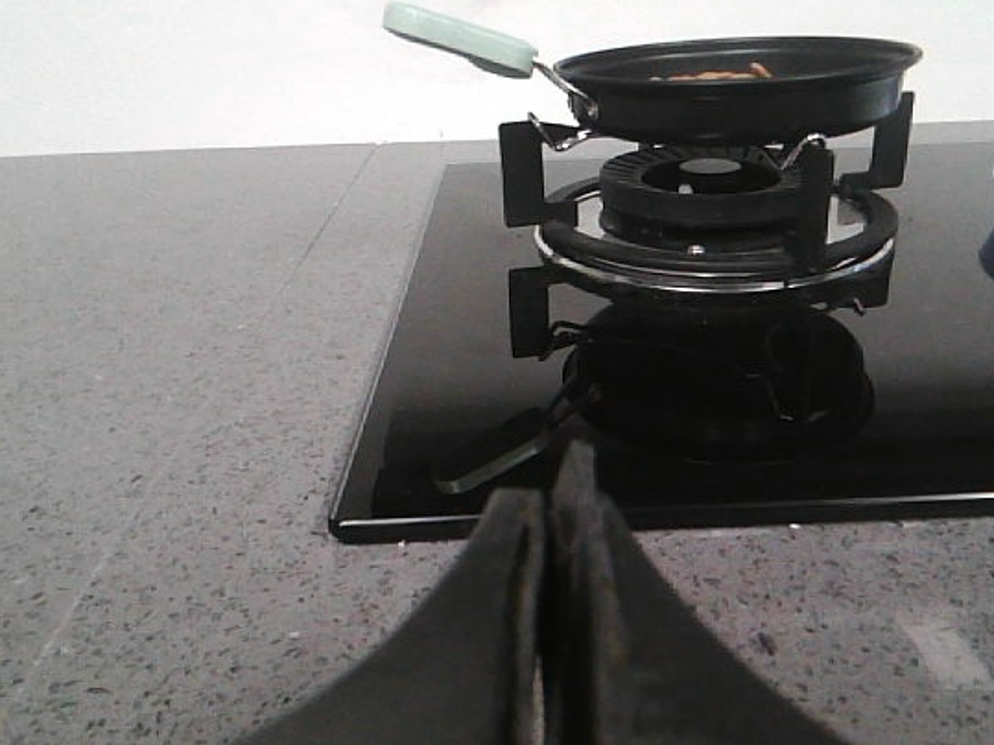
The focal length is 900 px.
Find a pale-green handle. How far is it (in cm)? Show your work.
Pixel: (458, 34)
Opposite edges: (384, 15), (535, 65)
Size in pixels = sqrt((535 - 384)**2 + (65 - 15)**2) = 159 px
Actual size ~ 6.3 cm
Depth = focal length * actual size / size in pixels = 900 * 6.3 / 159 = 35.7 cm
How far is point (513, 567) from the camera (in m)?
0.098
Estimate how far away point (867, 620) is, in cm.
21.3
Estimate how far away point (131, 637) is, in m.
0.216
